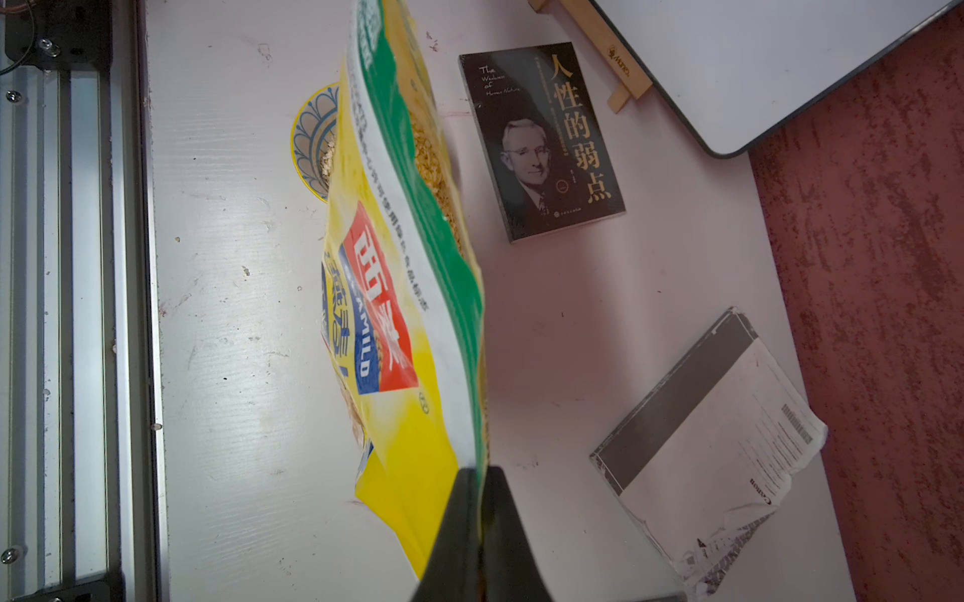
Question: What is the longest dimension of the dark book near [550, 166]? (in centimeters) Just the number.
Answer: 20.7

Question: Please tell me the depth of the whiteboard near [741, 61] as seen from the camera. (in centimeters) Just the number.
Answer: 33.8

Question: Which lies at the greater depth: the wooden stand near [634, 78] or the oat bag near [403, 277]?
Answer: wooden stand

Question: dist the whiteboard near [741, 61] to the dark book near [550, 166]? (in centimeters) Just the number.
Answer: 20.4

